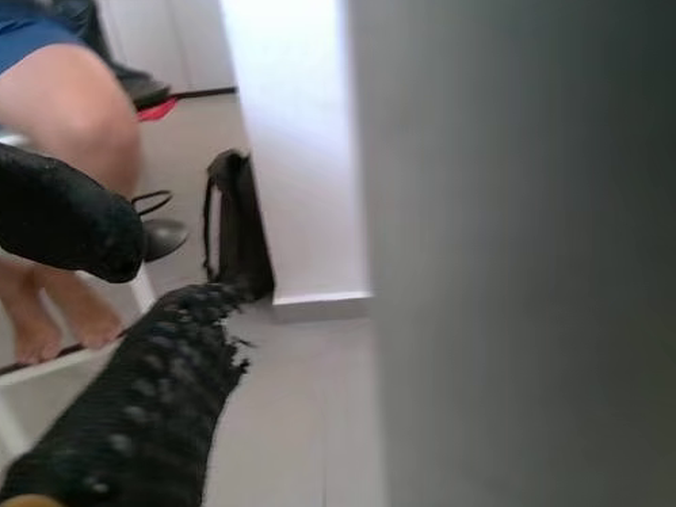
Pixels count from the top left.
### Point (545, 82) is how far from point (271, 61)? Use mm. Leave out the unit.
947

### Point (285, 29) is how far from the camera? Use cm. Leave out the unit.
96.2

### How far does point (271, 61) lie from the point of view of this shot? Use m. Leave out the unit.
0.992

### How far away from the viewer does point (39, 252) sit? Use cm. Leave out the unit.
15.8

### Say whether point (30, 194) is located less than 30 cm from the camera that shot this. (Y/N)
Y

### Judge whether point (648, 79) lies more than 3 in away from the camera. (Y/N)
Y

